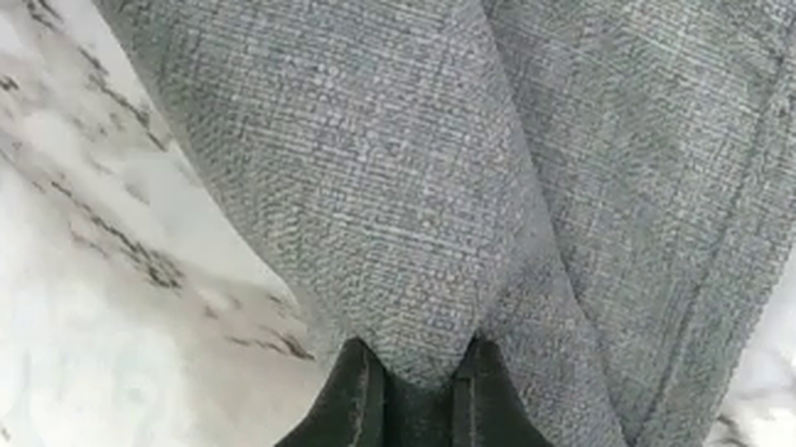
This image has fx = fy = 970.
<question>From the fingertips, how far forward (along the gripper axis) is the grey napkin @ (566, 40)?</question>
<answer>3.7 cm</answer>
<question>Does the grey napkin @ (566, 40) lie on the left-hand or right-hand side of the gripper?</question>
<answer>right</answer>
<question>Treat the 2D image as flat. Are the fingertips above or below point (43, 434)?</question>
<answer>above</answer>
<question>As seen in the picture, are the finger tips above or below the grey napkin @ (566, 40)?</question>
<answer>below</answer>
